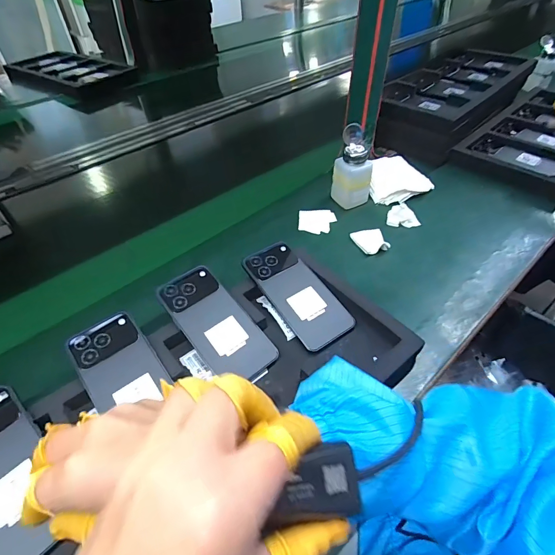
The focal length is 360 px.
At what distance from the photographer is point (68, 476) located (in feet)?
0.595

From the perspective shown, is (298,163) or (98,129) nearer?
(298,163)

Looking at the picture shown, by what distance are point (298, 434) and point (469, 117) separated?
29.25 inches

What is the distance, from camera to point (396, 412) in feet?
0.744

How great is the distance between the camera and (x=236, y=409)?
160mm

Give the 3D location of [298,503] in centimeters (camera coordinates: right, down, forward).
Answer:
(1.0, 10.1, 15.9)

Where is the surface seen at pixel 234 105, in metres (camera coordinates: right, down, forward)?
(-0.112, -0.451, 0.936)

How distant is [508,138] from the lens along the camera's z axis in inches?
29.47

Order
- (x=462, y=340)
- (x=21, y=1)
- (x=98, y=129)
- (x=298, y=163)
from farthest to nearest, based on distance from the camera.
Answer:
1. (x=98, y=129)
2. (x=21, y=1)
3. (x=298, y=163)
4. (x=462, y=340)

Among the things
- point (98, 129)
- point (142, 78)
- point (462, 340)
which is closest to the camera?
point (462, 340)

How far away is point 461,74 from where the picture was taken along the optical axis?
2.796 ft

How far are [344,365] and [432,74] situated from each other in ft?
2.752

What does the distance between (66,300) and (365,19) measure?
636mm

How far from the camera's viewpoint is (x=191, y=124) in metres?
0.899

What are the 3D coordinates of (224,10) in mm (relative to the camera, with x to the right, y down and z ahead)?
(-292, -1457, 1944)

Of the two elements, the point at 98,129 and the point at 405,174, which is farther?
the point at 98,129

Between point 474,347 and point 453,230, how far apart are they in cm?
30.6

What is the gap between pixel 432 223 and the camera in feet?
1.952

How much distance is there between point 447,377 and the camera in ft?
2.452

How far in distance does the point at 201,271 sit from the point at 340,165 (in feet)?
1.007

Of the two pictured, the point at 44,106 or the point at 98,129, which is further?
the point at 98,129

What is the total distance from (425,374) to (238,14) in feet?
7.482

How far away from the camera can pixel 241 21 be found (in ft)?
6.645
